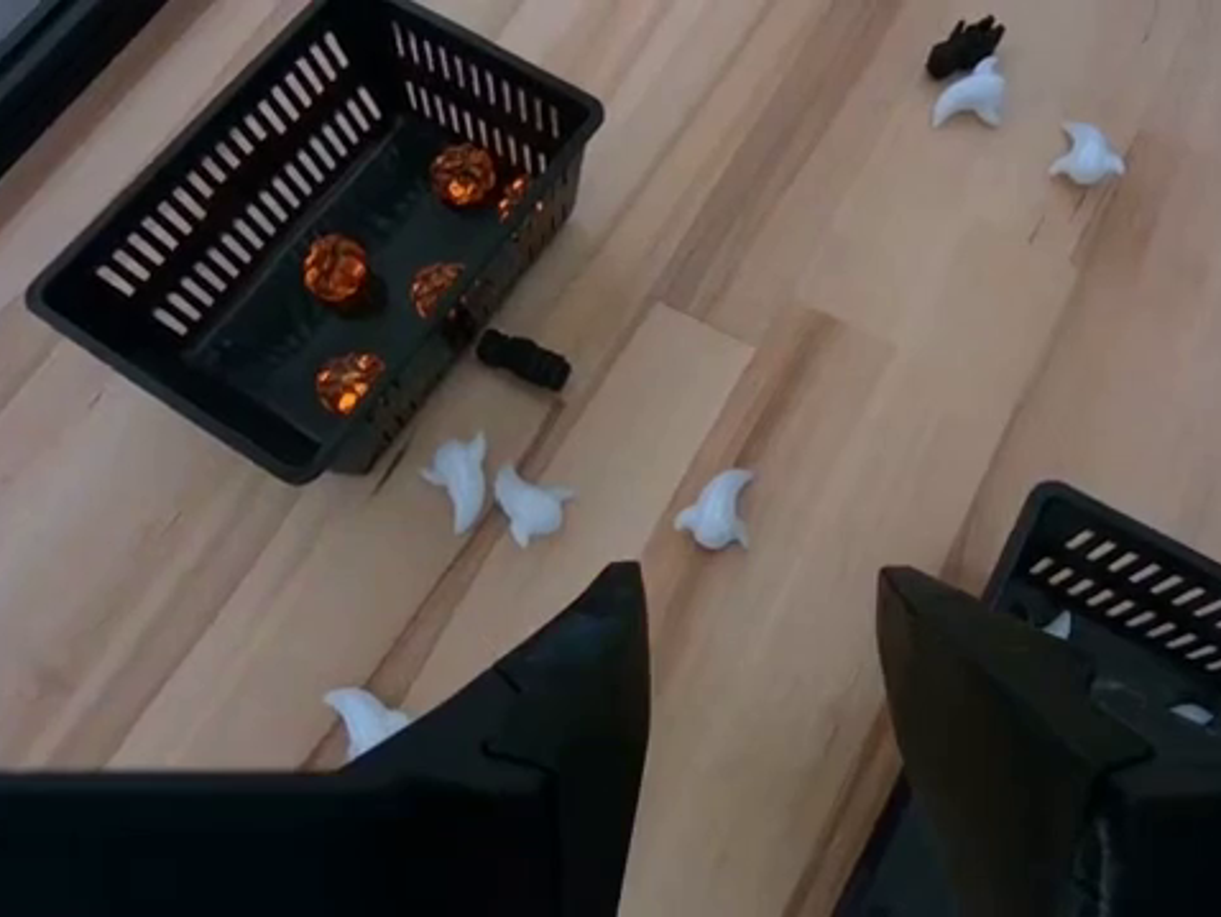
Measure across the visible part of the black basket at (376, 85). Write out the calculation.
True size ≈ 11.0 cm
Edges: (200, 115), (473, 331)
Apparent size = √((473 - 200)² + (331 - 115)²) = 348 px
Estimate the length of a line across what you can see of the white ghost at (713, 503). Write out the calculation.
True size ≈ 2.4 cm
Edges: (710, 547), (715, 476)
Apparent size = √((715 - 710)² + (547 - 476)²) = 71 px
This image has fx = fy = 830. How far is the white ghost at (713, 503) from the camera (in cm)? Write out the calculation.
Depth = focal length × true size / apparent size = 830 × 2.4 / 71 = 28.1 cm
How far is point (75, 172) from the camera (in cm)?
32.2
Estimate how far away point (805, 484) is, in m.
0.287
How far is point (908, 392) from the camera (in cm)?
29.8
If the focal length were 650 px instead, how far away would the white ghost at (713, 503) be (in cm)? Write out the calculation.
Depth = focal length × true size / apparent size = 650 × 2.4 / 71 = 22.0 cm
